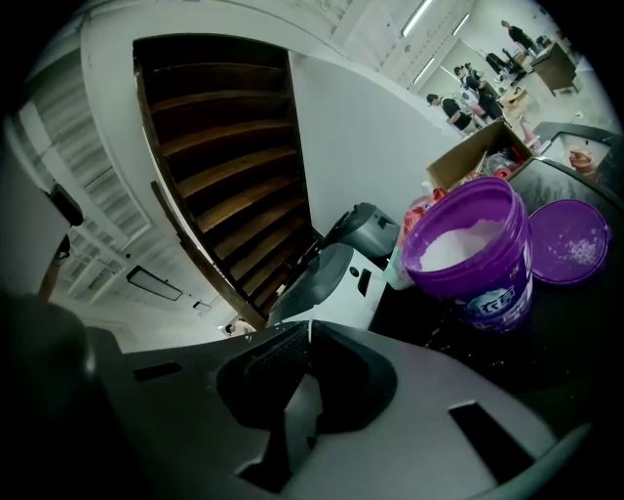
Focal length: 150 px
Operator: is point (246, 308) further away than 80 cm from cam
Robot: Yep
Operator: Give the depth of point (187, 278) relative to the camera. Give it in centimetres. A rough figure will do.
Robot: Point (187, 278) sits about 236 cm away.
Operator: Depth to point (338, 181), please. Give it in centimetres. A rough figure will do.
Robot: Estimated at 143 cm.
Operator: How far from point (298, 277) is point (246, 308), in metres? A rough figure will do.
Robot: It's about 1.07 m.
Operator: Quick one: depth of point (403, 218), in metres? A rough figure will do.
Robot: Roughly 1.27 m.
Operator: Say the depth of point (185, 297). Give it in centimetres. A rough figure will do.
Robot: I'd estimate 266 cm.
